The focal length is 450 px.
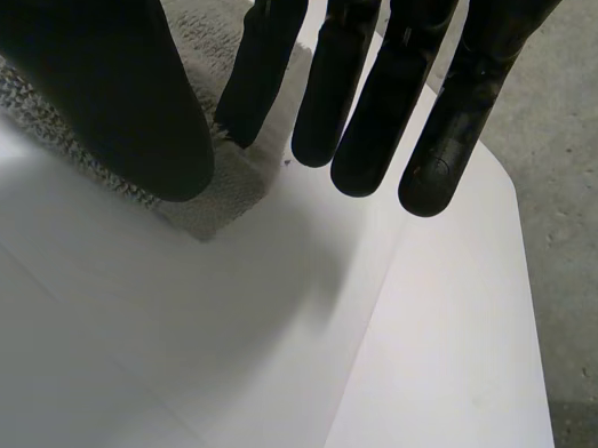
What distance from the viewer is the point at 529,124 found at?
0.555m

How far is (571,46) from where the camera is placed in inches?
19.93

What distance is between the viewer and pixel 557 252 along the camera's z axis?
61.1cm

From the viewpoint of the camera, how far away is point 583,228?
0.586m

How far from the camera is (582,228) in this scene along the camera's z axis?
1.923ft

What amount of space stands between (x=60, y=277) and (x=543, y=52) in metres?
0.571

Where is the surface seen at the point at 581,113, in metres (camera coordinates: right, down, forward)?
(0.332, -0.130, 0.531)

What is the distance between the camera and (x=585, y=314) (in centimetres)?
63.3

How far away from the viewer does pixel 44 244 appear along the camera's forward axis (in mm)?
116

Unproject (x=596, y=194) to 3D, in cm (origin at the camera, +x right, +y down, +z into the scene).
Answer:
(36.8, -3.6, 56.4)

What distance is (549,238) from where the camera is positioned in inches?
23.88

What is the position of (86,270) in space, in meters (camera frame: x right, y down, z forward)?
(-0.058, 0.013, 0.121)

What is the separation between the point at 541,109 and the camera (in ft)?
1.785
